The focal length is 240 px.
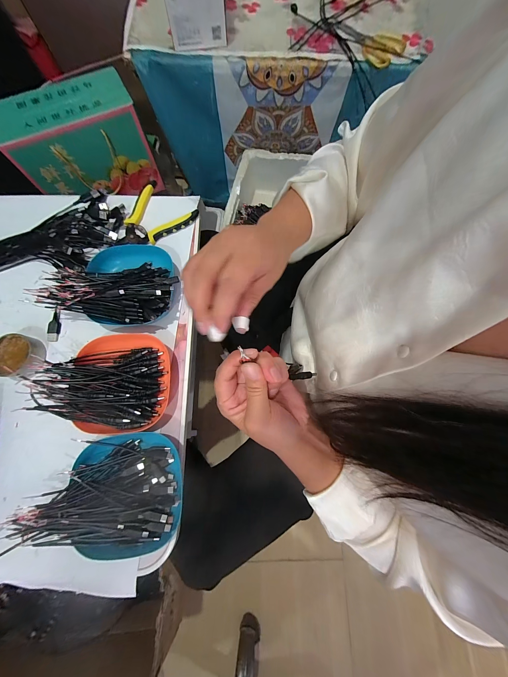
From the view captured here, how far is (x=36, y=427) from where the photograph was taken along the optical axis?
0.351m

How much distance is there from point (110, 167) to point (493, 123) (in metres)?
0.841

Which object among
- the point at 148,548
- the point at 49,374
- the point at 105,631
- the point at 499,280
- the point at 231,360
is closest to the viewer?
the point at 499,280

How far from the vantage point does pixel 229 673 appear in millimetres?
670

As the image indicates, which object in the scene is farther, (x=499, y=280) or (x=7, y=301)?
(x=7, y=301)

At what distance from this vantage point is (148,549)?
11.21 inches

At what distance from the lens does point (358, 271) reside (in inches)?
9.17

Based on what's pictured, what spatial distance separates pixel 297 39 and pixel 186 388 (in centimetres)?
81.8

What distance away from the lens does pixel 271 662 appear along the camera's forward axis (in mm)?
671

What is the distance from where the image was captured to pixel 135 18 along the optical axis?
545 millimetres

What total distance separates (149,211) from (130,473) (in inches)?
17.61

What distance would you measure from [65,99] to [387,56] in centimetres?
76.7

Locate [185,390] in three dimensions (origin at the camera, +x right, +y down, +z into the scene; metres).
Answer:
(-0.105, 0.080, 0.364)

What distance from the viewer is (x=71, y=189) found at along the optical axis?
666 mm

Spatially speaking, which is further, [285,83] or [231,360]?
[285,83]

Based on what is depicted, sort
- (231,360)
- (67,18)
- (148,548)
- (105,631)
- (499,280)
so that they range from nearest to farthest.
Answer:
1. (499,280)
2. (231,360)
3. (148,548)
4. (105,631)
5. (67,18)

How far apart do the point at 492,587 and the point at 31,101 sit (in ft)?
3.552

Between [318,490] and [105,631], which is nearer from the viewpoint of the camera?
[318,490]

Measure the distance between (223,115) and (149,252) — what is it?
528mm

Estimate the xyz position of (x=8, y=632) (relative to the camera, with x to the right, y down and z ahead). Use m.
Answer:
(-0.551, 0.661, 0.533)

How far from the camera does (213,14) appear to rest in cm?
48.9

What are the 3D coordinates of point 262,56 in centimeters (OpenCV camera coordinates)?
(1.9, -63.9, 53.8)

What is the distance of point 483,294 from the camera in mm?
150
